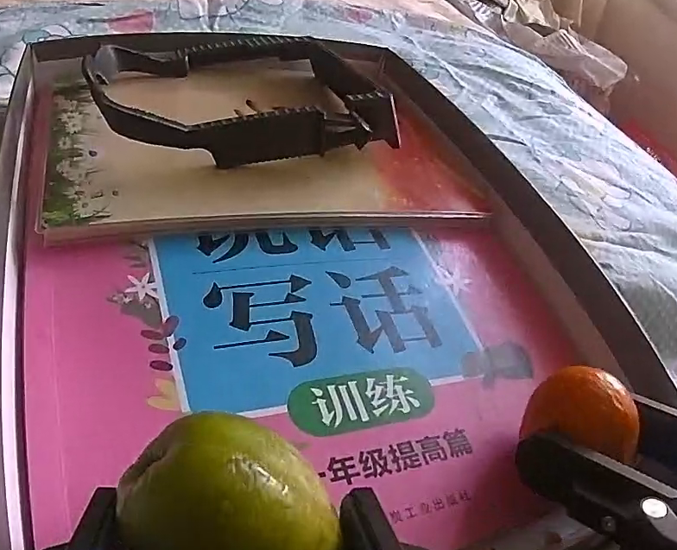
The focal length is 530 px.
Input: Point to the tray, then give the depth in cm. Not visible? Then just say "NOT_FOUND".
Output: (2, 312), 13.5 cm
